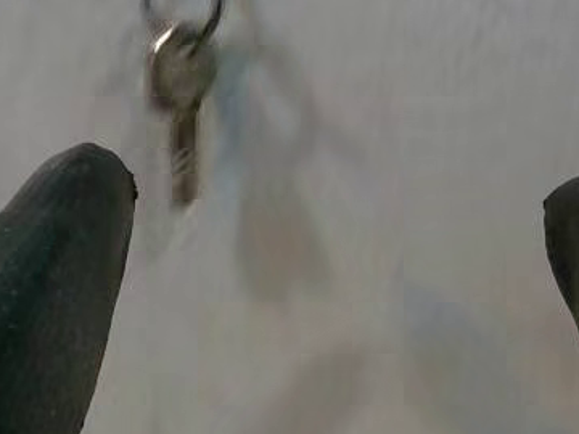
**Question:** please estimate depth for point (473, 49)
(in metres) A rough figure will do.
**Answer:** 0.14 metres

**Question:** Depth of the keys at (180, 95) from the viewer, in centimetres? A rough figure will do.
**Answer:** 19 centimetres

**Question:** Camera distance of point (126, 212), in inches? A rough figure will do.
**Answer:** 4 inches

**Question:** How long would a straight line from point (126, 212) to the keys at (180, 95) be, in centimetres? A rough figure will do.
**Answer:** 10 centimetres

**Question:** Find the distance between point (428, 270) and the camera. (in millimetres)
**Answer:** 172 millimetres

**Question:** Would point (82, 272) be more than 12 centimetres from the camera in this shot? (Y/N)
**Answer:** N

